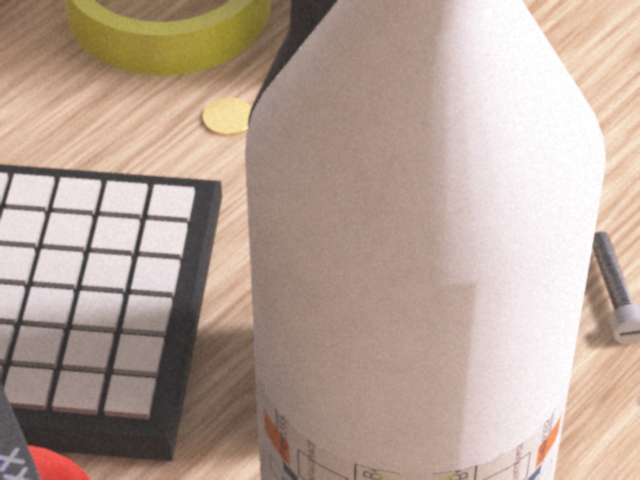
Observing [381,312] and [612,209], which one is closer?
[381,312]

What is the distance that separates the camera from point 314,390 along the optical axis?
46.7 centimetres

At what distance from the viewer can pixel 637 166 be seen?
0.762m

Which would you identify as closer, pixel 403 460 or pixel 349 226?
pixel 349 226

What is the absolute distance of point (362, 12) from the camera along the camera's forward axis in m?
0.407

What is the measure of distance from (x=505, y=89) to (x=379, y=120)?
0.095 ft

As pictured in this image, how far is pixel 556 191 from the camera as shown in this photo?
1.394 ft

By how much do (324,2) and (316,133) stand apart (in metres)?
0.117

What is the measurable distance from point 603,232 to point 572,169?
0.301 meters

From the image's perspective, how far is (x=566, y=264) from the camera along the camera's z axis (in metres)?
0.439

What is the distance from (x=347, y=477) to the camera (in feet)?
1.599

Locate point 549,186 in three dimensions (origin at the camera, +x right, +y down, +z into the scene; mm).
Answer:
(53, -12, 423)

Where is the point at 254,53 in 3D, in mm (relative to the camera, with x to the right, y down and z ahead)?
(-29, -82, 808)

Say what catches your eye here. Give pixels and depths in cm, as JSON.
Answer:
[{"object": "coin", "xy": [227, 117], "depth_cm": 77.9}]

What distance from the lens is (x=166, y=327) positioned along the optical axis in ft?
2.258

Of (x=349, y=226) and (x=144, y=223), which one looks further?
(x=144, y=223)

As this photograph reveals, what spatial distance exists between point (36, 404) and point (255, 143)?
0.251 metres

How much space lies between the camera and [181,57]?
791mm
